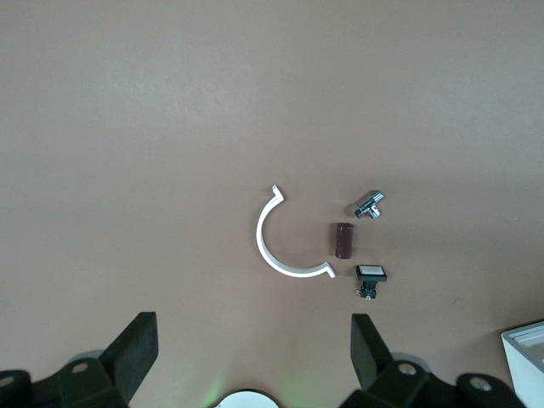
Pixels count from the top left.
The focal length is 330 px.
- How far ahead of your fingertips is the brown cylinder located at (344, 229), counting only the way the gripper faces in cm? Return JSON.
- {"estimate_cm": 41.7}
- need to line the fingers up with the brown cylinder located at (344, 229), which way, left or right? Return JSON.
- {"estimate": "right"}
